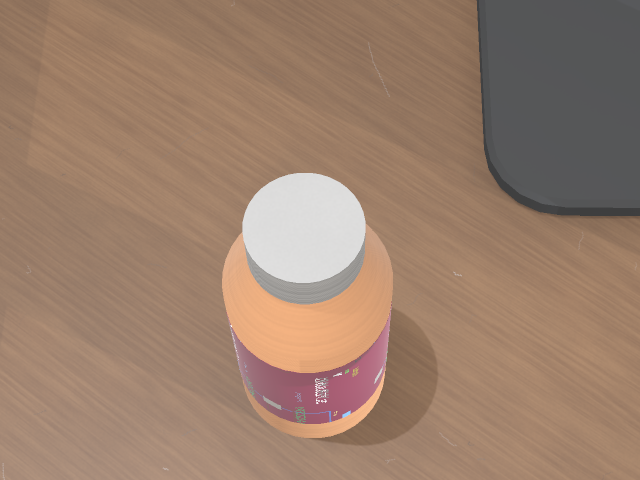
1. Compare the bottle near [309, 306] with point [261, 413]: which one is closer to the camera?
The bottle near [309, 306]
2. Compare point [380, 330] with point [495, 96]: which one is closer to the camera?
Point [380, 330]
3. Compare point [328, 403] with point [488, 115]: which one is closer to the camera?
Point [328, 403]
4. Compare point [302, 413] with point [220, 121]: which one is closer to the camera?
Point [302, 413]
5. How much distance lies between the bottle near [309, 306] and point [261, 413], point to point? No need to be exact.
8 cm
